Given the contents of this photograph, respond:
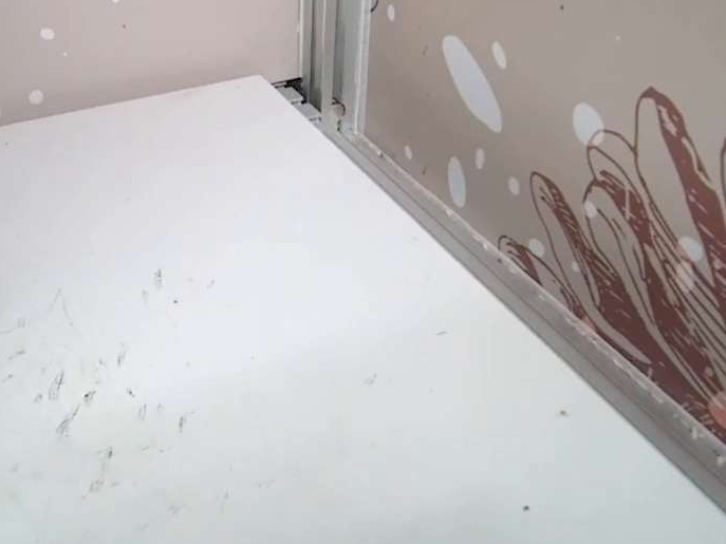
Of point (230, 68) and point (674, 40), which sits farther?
point (230, 68)

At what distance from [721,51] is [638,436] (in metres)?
0.137

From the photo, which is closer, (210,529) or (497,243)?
(210,529)

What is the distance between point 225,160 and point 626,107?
21.4 cm

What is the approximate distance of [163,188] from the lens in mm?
389

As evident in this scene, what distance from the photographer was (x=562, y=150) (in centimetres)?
37.5

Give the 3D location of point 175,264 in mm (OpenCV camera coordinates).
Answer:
(-93, -4, 338)

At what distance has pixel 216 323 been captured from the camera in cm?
31.0

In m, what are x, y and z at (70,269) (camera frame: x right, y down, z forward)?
(-0.144, -0.001, 0.329)

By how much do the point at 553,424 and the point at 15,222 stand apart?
10.76 inches

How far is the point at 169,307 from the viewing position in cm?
31.5

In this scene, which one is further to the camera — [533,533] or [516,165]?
[516,165]

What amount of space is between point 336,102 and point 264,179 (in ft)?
0.519

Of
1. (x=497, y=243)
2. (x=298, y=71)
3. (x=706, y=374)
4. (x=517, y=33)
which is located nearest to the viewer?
(x=706, y=374)

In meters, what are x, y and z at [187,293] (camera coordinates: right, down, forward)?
(-0.083, 0.009, 0.324)

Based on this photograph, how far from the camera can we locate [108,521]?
0.230m

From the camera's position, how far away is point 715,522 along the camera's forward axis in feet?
0.854

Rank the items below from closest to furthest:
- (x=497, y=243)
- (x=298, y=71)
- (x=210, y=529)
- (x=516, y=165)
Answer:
(x=210, y=529) < (x=516, y=165) < (x=497, y=243) < (x=298, y=71)

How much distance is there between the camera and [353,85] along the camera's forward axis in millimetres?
528

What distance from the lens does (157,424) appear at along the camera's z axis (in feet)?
0.866

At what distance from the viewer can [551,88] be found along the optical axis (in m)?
0.368

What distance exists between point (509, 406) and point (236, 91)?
0.982ft

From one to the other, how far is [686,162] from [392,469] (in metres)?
0.171
